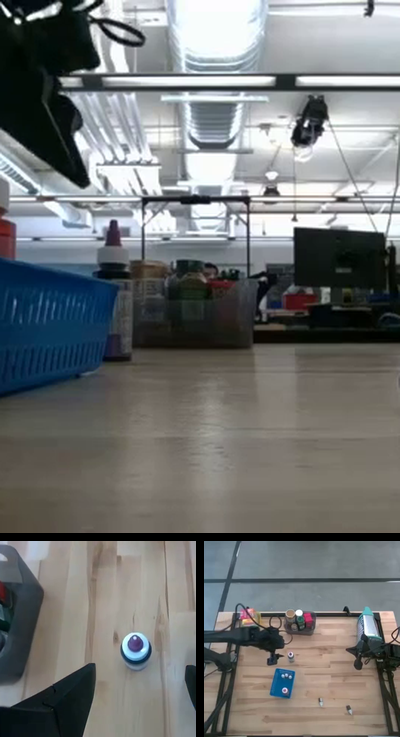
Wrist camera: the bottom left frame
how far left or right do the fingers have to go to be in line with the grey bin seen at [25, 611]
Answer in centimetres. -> Approximately 16.1cm left.
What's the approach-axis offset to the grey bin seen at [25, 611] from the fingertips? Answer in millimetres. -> Around 167mm forward.
